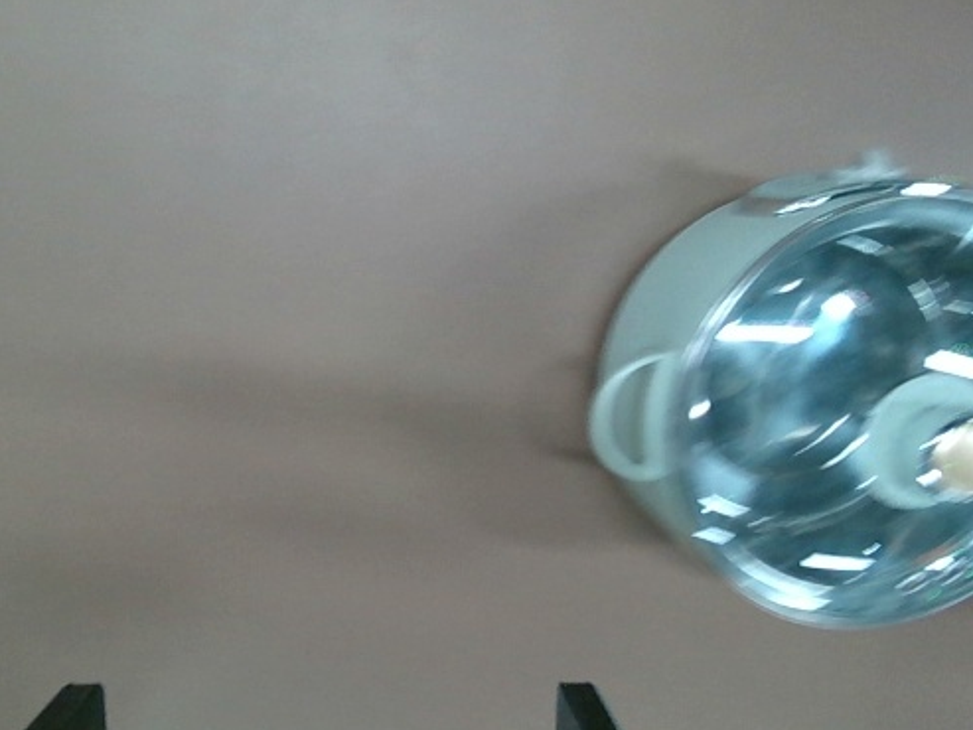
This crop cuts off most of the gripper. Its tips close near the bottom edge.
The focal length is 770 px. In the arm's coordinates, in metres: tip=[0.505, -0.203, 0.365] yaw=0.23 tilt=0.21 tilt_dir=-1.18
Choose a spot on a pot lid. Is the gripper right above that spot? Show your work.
Pot lid: pixel (841, 431)
Going straight down, the gripper lands at: (346, 346)
Offset right in the picture: about 0.301 m
Offset up in the picture: about -0.045 m
Picture right, in the arm's axes = (cos(yaw), sin(yaw)) = (cos(0.23), sin(0.23)) = (0.974, 0.228)
Picture up, in the arm's axes = (-sin(yaw), cos(yaw)) = (-0.228, 0.974)
Move = offset right * picture right + offset up * picture up = 0.301 * (0.974, 0.228) + (-0.045) * (-0.228, 0.974) = (0.303, 0.025) m
Target = tip + move = (0.505, -0.203) + (0.303, 0.025) = (0.808, -0.178) m
Distance to move = sqrt(0.303^2 + 0.025^2) = 0.304 m
Lined up (within 0.02 m)? 0.304 >= 0.02, so no
